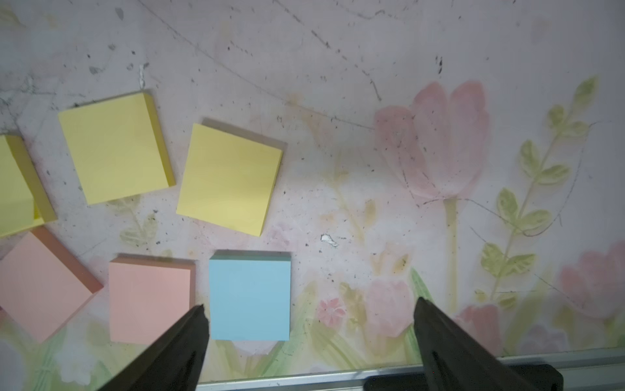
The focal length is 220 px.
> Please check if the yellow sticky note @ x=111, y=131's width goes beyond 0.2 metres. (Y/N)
N
